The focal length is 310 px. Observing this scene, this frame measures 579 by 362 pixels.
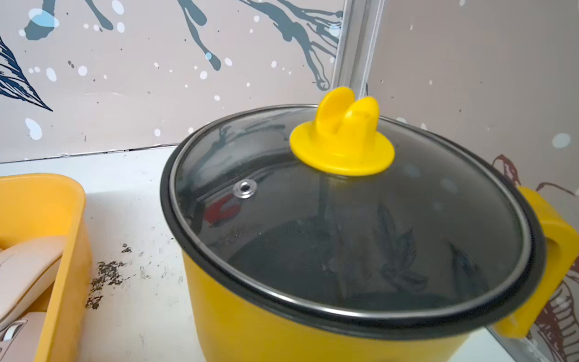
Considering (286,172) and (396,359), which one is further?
(286,172)

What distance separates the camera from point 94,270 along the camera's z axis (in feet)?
0.779

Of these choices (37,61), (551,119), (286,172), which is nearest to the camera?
(286,172)

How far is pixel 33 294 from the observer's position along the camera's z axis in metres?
0.173

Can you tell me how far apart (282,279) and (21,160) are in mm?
481

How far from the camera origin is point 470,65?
330 mm

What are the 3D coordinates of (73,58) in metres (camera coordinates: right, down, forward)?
(-0.280, -0.148, 0.377)

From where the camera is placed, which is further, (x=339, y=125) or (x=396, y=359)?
(x=339, y=125)

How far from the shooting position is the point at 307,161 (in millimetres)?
143

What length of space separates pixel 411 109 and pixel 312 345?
0.355 metres

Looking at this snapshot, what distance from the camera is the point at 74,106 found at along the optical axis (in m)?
0.397

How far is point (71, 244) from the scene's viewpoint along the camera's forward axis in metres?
0.171

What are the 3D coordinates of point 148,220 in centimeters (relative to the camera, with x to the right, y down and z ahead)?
(-14.6, 3.8, 29.5)

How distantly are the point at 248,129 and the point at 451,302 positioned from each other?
12.0 cm

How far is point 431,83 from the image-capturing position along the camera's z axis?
376 millimetres

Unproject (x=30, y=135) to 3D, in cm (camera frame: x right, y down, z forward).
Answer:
(-36.2, -6.0, 38.8)

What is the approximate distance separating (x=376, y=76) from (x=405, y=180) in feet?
1.182

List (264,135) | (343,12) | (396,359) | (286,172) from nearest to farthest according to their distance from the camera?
(396,359), (286,172), (264,135), (343,12)

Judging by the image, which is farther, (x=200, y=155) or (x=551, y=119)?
(x=551, y=119)

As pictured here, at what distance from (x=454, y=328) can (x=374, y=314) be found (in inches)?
1.01

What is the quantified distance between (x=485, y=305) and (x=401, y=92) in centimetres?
35.3

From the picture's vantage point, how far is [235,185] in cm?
13.3

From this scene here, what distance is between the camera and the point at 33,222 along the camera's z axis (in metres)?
0.227
